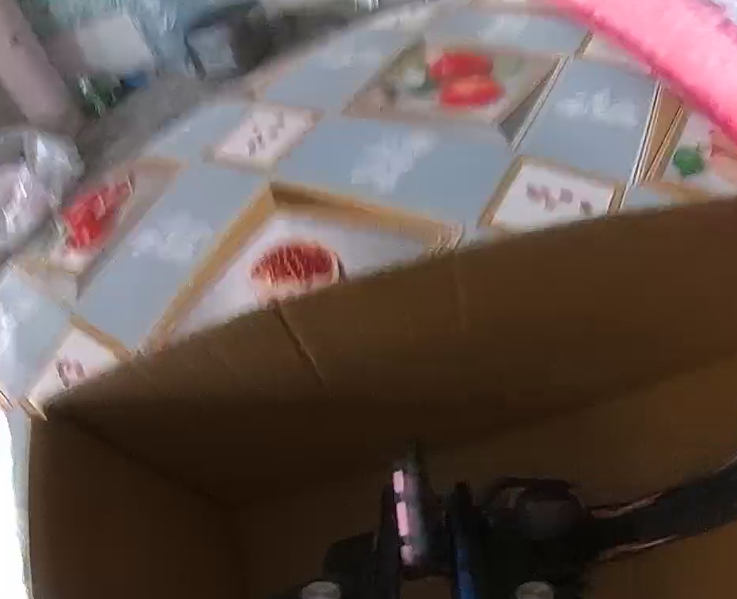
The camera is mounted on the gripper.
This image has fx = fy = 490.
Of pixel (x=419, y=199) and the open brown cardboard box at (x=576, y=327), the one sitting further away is pixel (x=419, y=199).
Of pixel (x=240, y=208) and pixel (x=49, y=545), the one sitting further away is pixel (x=240, y=208).
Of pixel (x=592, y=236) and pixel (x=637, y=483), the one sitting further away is pixel (x=637, y=483).
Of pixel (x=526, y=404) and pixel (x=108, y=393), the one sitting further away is pixel (x=526, y=404).
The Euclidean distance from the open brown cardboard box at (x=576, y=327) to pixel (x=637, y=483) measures 3 inches.
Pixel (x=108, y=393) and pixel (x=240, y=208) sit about 8 inches from each other.
